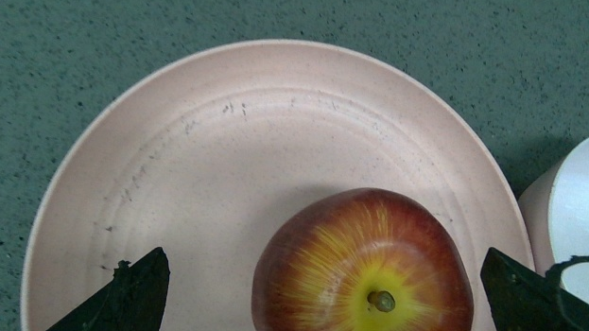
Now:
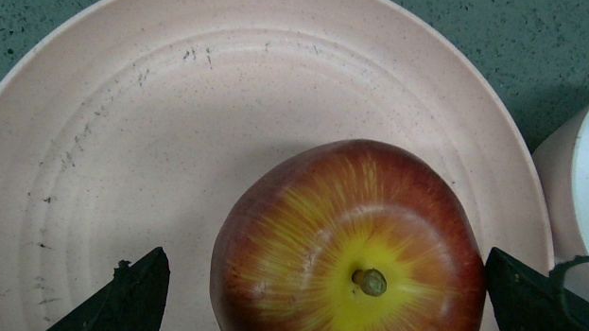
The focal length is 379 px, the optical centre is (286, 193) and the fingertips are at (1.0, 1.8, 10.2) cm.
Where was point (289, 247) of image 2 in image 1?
[321, 272]
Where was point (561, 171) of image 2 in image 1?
[540, 214]
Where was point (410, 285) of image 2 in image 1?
[413, 304]
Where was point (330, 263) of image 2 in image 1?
[352, 285]
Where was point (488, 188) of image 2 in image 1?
[480, 226]
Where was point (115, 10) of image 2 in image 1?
[173, 75]
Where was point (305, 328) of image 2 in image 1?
out of view
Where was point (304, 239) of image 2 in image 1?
[333, 267]
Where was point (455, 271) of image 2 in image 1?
[448, 294]
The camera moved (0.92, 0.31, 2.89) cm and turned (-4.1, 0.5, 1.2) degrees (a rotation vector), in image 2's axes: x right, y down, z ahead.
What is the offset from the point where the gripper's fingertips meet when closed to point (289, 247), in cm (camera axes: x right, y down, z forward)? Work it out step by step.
In image 1: (321, 272)
Lens distortion: small
Corrected for the turn = (321, 272) rotated by (4.1, -0.5, -1.2) degrees = (319, 243)
Shift in x = 319 - 289 = 30 px
Pixels from centre = 319 - 286 = 33 px
Depth = (focal length · move right - pixels from centre · move ahead) / shift = (379 · 0.92 - 33 · 2.89) / 30 = (348.68 - 95.37) / 30 = 253.31 / 30 = 8.4 cm
Right of the camera = (x - centre x) · depth / focal length = (289 - 286) · 8.4 / 379 = 0.1 cm
Down from the camera = (y - centre y) · depth / focal length = (247 - 193) · 8.4 / 379 = 1.2 cm
From the fingertips = (right, down, depth) - fingertips = (0.1, 1.2, 8.4) - (1.0, 1.8, 10.2) = (-0.9, -0.6, -1.8) cm
Between the fingers? maybe
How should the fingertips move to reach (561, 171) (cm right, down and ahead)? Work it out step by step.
In image 1: (540, 214)
Lens distortion: small
Corrected for the turn = (540, 214) rotated by (4.1, -0.5, -1.2) degrees = (535, 182)
Shift in x = 535 - 561 = -26 px
Pixels from centre = 535 - 286 = 249 px
Depth = (focal length · move right - pixels from centre · move ahead) / shift = (379 · 0.92 - 249 · 2.89) / (-26) = (348.68 - 719.61) / (-26) = -370.93 / (-26) = 14.3 cm
Right of the camera = (x - centre x) · depth / focal length = (561 - 286) · 14.3 / 379 = 10.4 cm
Down from the camera = (y - centre y) · depth / focal length = (171 - 193) · 14.3 / 379 = -0.8 cm
From the fingertips = (right, down, depth) - fingertips = (10.4, -0.8, 14.3) - (1.0, 1.8, 10.2) = (9.4, -2.6, 4.1) cm
Between the fingers? no
